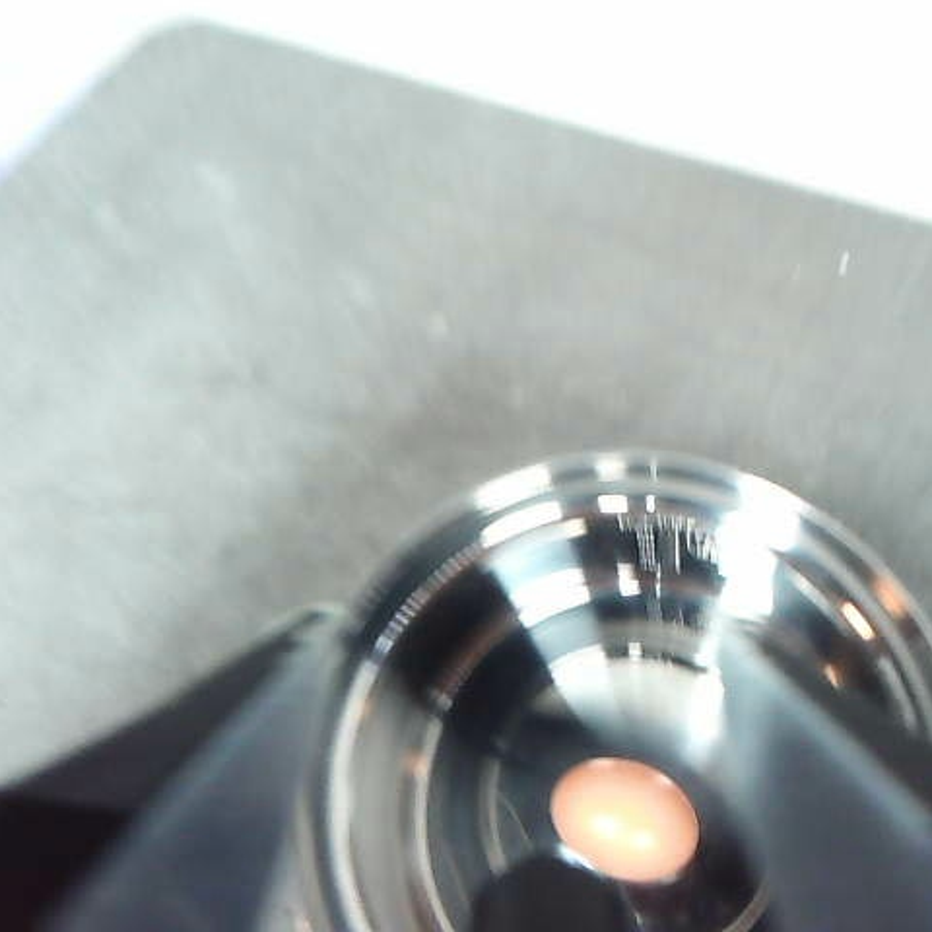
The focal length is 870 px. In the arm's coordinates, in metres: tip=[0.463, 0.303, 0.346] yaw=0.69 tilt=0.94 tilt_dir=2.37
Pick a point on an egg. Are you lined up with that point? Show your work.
Egg: pixel (622, 818)
Spot straight below the gripper: (621, 883)
Gap right in the picture ≈ 0.001 m
Gap up in the picture ≈ 0.025 m
Picture right, in the arm's axes = (cos(yaw), sin(yaw)) = (cos(0.69), sin(0.69)) = (0.771, 0.637)
Picture up, in the arm's axes = (-sin(yaw), cos(yaw)) = (-0.637, 0.771)
Move = gap right × picture right + gap up × picture up = 0.001 × (0.771, 0.637) + 0.025 × (-0.637, 0.771) = (-0.015, 0.020) m
New position = tip + move = (0.463, 0.303) + (-0.015, 0.020) = (0.448, 0.323) m
Length of the move = √((-0.015)² + 0.020²) = 0.025 m
Lined up (within 0.02 m)? 0.025 ≥ 0.02, so no
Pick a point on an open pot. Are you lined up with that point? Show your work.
Open pot: pixel (657, 663)
Spot straight below the gripper: (621, 883)
Gap right in the picture ≈ 0.021 m
Gap up in the picture ≈ 0.096 m
Picture right, in the arm's axes = (cos(yaw), sin(yaw)) = (cos(0.69), sin(0.69)) = (0.771, 0.637)
Picture up, in the arm's axes = (-sin(yaw), cos(yaw)) = (-0.637, 0.771)
Move = gap right × picture right + gap up × picture up = 0.021 × (0.771, 0.637) + 0.096 × (-0.637, 0.771) = (-0.045, 0.087) m
New position = tip + move = (0.463, 0.303) + (-0.045, 0.087) = (0.418, 0.390) m
Length of the move = √((-0.045)² + 0.087²) = 0.098 m
Lined up (within 0.02 m)? 0.098 ≥ 0.02, so no
